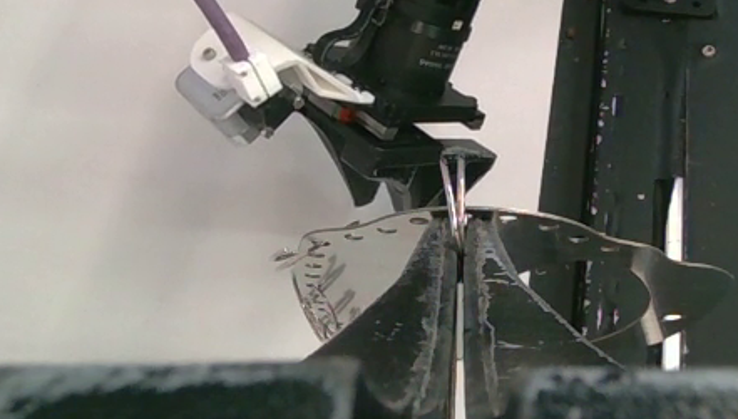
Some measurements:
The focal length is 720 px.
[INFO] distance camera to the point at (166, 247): 50 centimeters
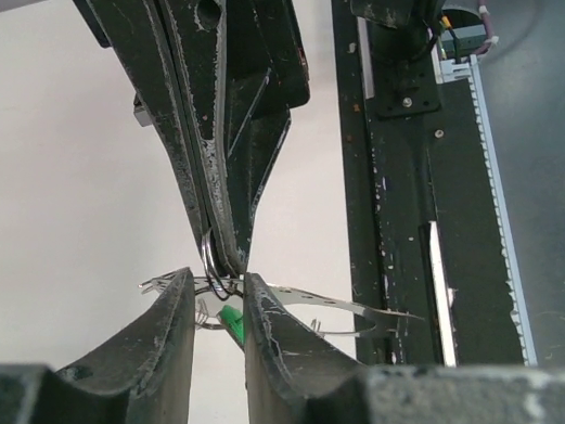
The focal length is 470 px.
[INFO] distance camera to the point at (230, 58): 18 centimeters
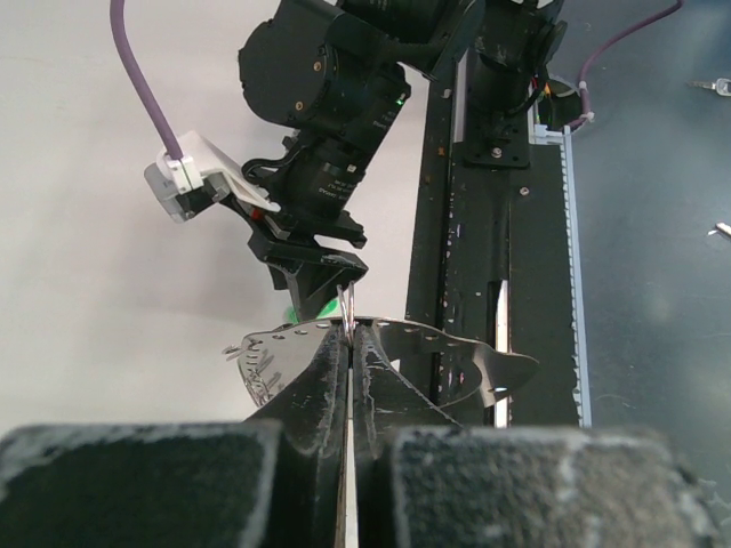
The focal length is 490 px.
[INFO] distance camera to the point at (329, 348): 12 centimeters
